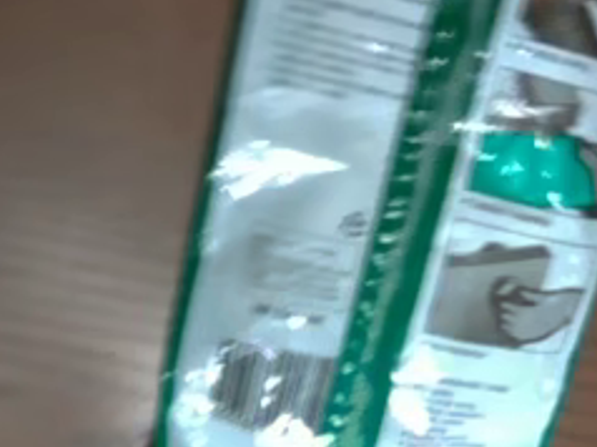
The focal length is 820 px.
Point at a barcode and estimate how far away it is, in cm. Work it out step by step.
Position in the image: (269, 385)
Opposite edges: (216, 381), (324, 399)
Size in pixels = sqrt((324 - 216)**2 + (399 - 381)**2) = 109 px
Physical size ~ 3.5 cm
Distance = focal length * physical size / size in pixels = 820 * 3.5 / 109 = 26.3 cm
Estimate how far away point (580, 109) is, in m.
0.248
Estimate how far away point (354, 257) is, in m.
0.253
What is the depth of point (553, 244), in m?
0.261
